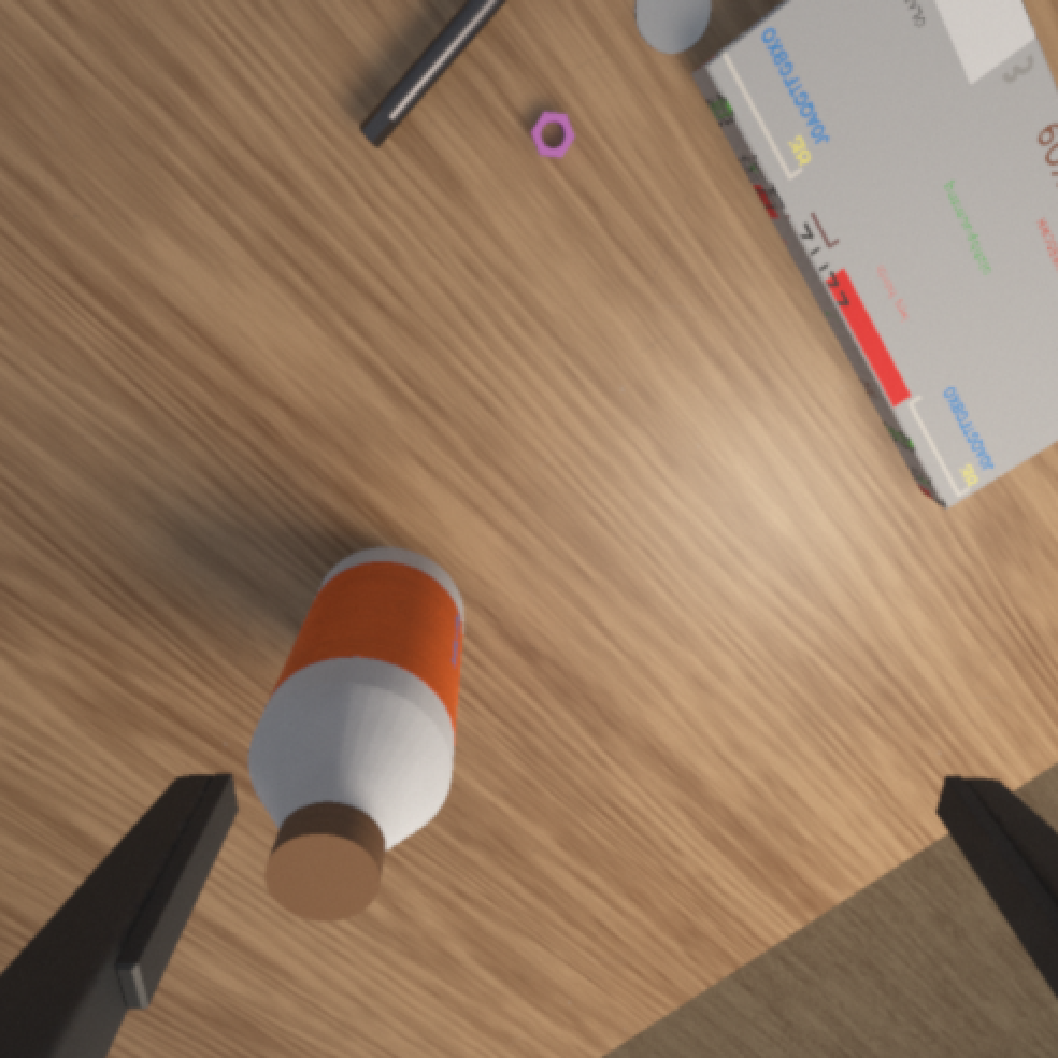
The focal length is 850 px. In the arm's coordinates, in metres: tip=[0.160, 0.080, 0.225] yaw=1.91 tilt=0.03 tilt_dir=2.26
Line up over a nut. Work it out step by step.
Nut: pixel (566, 134)
Where the gripper would land: (531, 412)
Offset right in the picture ≈ 0.010 m
Offset up in the picture ≈ 0.096 m
Picture right, in the arm's axes = (cos(yaw), sin(yaw)) = (cos(1.91), sin(1.91)) = (-0.333, 0.943)
Picture up, in the arm's axes = (-sin(yaw), cos(yaw)) = (-0.943, -0.333)
Move = offset right × picture right + offset up × picture up = 0.010 × (-0.333, 0.943) + 0.096 × (-0.943, -0.333) = (-0.094, -0.023) m
Target = tip + move = (0.160, 0.080) + (-0.094, -0.023) = (0.066, 0.057) m
Distance to move = √((-0.094)² + (-0.023)²) = 0.097 m
Lined up already (within 0.02 m)? 0.097 ≥ 0.02, so no
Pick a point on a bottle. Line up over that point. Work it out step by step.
Bottle: pixel (360, 730)
Where the gripper would land: (531, 412)
Offset right in the picture ≈ -0.054 m
Offset up in the picture ≈ -0.065 m
Picture right, in the arm's axes = (cos(yaw), sin(yaw)) = (cos(1.91), sin(1.91)) = (-0.333, 0.943)
Picture up, in the arm's axes = (-sin(yaw), cos(yaw)) = (-0.943, -0.333)
Move = offset right × picture right + offset up × picture up = -0.054 × (-0.333, 0.943) + (-0.065) × (-0.943, -0.333) = (0.079, -0.029) m
Target = tip + move = (0.160, 0.080) + (0.079, -0.029) = (0.239, 0.051) m
Distance to move = √(0.079² + (-0.029)²) = 0.084 m
Lined up already (within 0.02 m)? 0.084 ≥ 0.02, so no
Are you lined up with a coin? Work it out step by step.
Coin: pixel (672, 22)
Where the gripper would land: (531, 412)
Offset right in the picture ≈ 0.044 m
Offset up in the picture ≈ 0.130 m
Picture right, in the arm's axes = (cos(yaw), sin(yaw)) = (cos(1.91), sin(1.91)) = (-0.333, 0.943)
Picture up, in the arm's axes = (-sin(yaw), cos(yaw)) = (-0.943, -0.333)
Move = offset right × picture right + offset up × picture up = 0.044 × (-0.333, 0.943) + 0.130 × (-0.943, -0.333) = (-0.137, -0.002) m
Target = tip + move = (0.160, 0.080) + (-0.137, -0.002) = (0.023, 0.078) m
Distance to move = √((-0.137)² + (-0.002)²) = 0.137 m
Lined up (within 0.02 m)? 0.137 ≥ 0.02, so no
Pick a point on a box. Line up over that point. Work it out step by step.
Box: pixel (938, 222)
Where the gripper would land: (531, 412)
Offset right in the picture ≈ 0.136 m
Offset up in the picture ≈ 0.072 m
Picture right, in the arm's axes = (cos(yaw), sin(yaw)) = (cos(1.91), sin(1.91)) = (-0.333, 0.943)
Picture up, in the arm's axes = (-sin(yaw), cos(yaw)) = (-0.943, -0.333)
Move = offset right × picture right + offset up × picture up = 0.136 × (-0.333, 0.943) + 0.072 × (-0.943, -0.333) = (-0.113, 0.104) m
Target = tip + move = (0.160, 0.080) + (-0.113, 0.104) = (0.047, 0.184) m
Distance to move = √((-0.113)² + 0.104²) = 0.154 m
Lined up already (within 0.02 m)? 0.154 ≥ 0.02, so no
